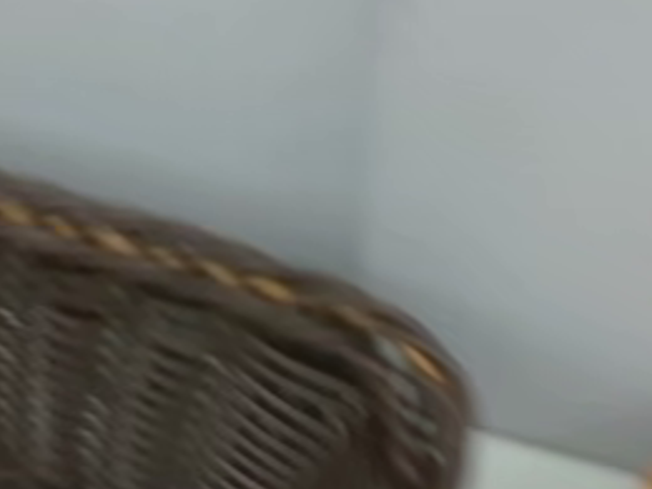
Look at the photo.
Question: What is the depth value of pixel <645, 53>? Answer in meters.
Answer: Estimated at 0.277 meters.

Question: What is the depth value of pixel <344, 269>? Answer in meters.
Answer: Estimated at 0.357 meters.

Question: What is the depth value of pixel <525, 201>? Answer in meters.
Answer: Estimated at 0.317 meters.

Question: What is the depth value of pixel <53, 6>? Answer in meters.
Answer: Estimated at 0.325 meters.

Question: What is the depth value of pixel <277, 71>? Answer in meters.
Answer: Estimated at 0.317 meters.

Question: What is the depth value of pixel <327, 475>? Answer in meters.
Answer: Estimated at 0.307 meters.

